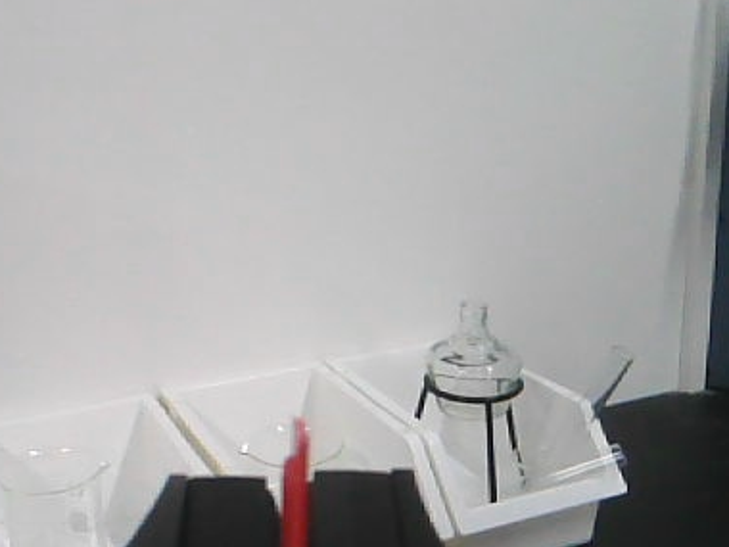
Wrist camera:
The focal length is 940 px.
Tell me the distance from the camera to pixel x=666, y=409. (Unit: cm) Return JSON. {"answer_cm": 104.4}
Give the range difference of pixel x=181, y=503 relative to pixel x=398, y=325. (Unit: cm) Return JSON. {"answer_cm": -80.1}
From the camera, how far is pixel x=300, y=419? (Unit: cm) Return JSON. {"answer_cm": 85.7}
